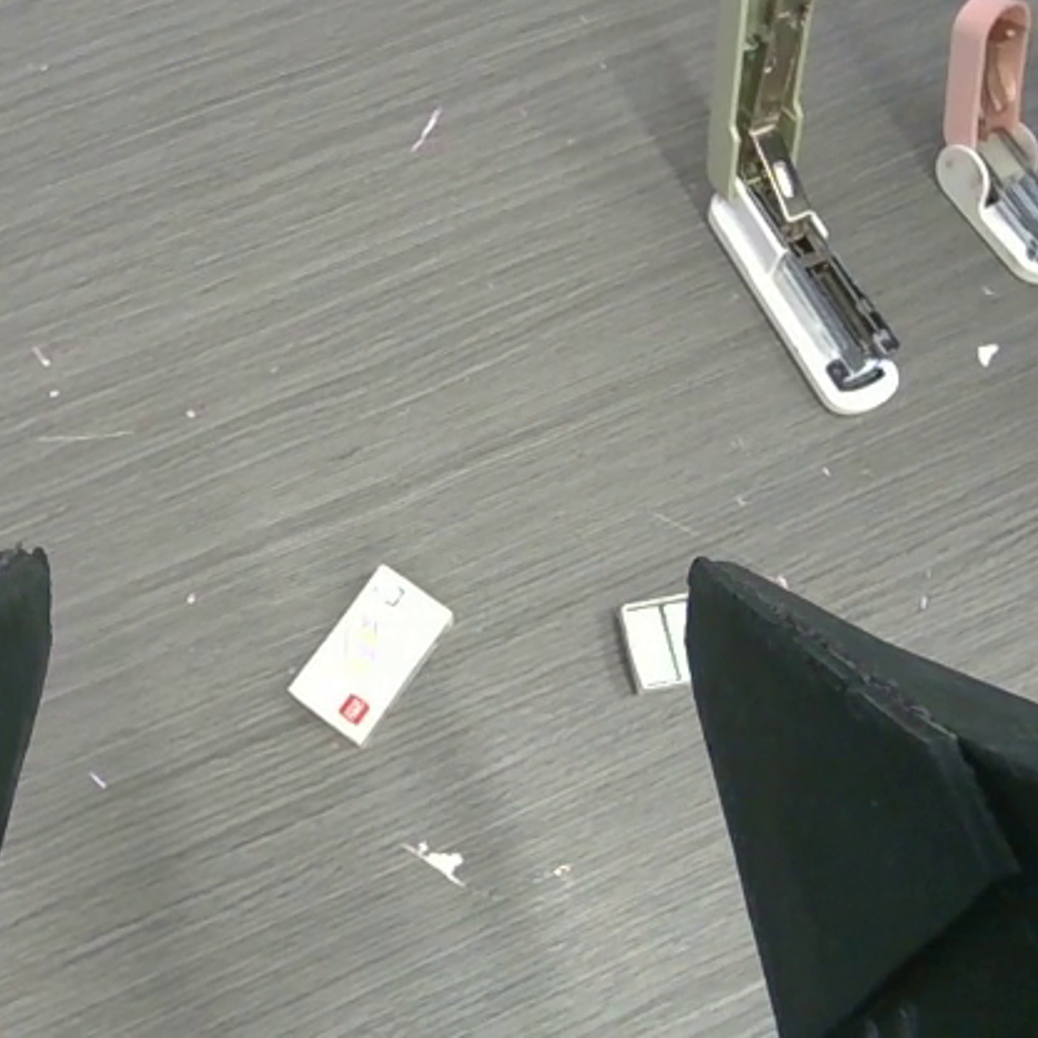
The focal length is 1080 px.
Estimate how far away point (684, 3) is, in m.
0.478
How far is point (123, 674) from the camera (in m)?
0.384
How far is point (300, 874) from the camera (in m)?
0.358
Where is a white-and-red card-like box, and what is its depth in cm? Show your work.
Position in the image: (365, 662)
Endpoints: (323, 720), (418, 589)
Apparent size = √((418 − 323)² + (720 − 589)²) = 162 px
Real size ≈ 5.4 cm
Depth = focal length × real size / apparent size = 1080 × 5.4 / 162 = 36.0 cm
